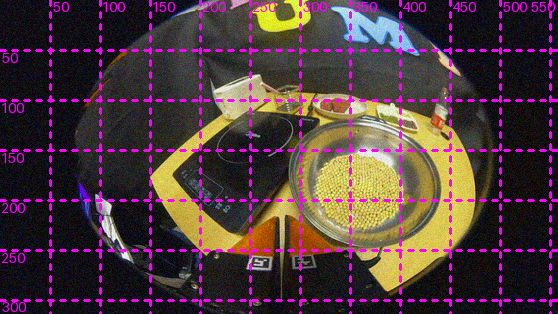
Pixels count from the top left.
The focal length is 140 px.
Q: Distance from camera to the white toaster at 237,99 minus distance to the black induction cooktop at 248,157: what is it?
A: 7.2 inches
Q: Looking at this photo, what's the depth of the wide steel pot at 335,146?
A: 11.5 inches
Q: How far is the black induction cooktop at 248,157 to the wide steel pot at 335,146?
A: 7.6 inches
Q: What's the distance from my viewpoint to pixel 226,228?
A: 7.3 inches
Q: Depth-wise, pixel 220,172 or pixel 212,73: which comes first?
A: Pixel 220,172
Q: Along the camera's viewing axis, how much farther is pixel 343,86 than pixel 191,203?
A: 9.5 inches
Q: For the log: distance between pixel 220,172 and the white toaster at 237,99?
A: 14.1 inches
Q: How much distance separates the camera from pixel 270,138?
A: 12.9 inches
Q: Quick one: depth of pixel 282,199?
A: 10.5 inches
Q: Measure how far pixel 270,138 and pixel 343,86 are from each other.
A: 20.2 inches
